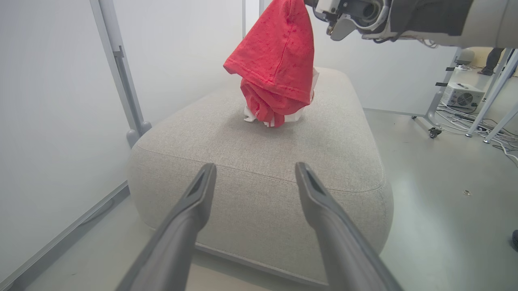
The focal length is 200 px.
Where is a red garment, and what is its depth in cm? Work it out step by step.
Pixel: (270, 60)
Edges: (248, 107), (311, 26)
Apparent span = √((311 - 248)² + (107 - 26)²) = 103 px
True span ≈ 16.9 cm
Distance = focal length × true span / apparent span = 200 × 16.9 / 103 = 32.8 cm
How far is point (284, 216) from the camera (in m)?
0.34
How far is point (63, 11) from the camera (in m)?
0.43
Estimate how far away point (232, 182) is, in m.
0.35
